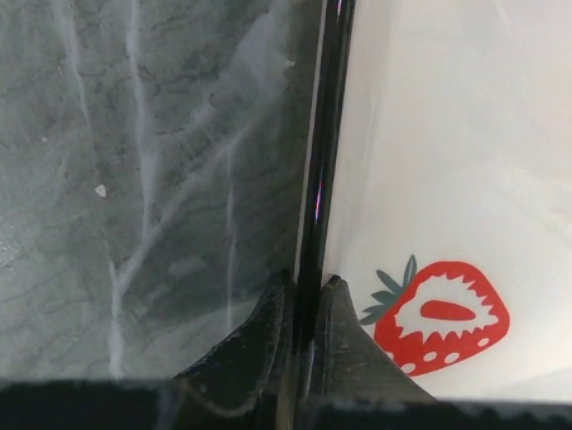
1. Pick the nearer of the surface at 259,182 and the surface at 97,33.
the surface at 97,33
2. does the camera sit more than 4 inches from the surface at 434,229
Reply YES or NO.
YES
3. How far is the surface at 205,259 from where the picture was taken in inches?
6 inches
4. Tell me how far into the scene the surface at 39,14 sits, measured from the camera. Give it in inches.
4 inches
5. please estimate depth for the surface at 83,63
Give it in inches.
5 inches
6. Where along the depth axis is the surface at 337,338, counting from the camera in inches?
4 inches
